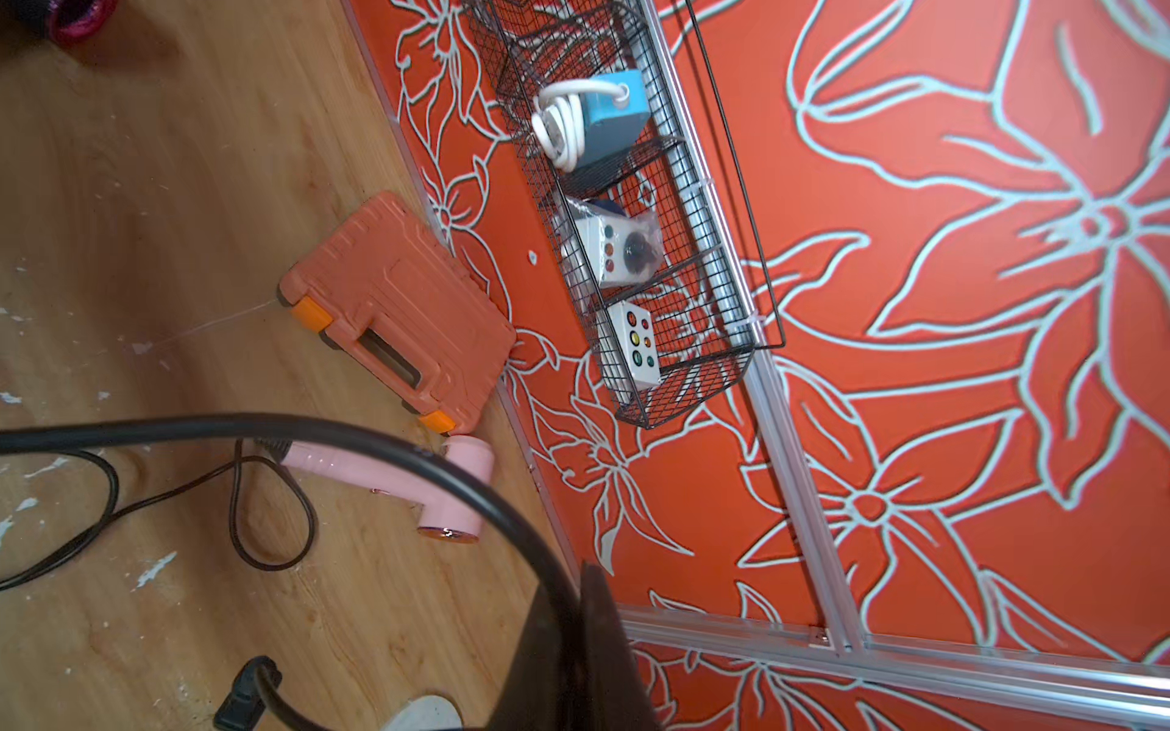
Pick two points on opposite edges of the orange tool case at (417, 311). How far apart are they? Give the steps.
Actual span ≈ 18.9 cm
Edge pixels: (365, 366), (462, 266)
Span in pixels = sqrt((462 - 365)^2 + (366 - 266)^2) = 139 px
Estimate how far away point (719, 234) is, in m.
0.47
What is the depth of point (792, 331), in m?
0.48
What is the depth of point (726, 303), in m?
0.50
